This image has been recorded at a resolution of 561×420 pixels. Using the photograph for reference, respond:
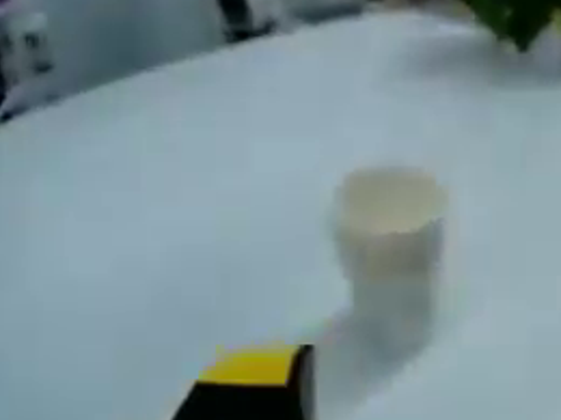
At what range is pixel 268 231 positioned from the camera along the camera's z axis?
1.489 ft

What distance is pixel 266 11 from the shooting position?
2511mm

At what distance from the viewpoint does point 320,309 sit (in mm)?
359

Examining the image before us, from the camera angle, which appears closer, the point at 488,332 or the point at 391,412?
the point at 391,412

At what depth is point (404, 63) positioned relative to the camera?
83.3 centimetres

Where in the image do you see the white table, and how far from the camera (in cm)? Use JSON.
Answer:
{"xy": [121, 246], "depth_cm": 46.9}

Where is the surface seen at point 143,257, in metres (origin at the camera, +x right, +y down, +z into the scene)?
(-0.142, 0.049, 0.449)

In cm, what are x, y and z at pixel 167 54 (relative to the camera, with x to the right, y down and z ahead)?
(-29.3, -34.5, 103.9)

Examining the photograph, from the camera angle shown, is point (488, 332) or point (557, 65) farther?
point (557, 65)

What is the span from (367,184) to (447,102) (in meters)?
0.442

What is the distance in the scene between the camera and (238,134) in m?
0.650

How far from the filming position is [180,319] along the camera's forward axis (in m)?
0.374

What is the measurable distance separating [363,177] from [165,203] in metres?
0.297

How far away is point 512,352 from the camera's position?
283 millimetres

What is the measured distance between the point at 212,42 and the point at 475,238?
89.3 cm

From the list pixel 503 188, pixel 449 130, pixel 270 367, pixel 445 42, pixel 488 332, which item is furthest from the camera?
pixel 445 42

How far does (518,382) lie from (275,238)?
255mm

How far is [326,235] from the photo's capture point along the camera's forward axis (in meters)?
0.433
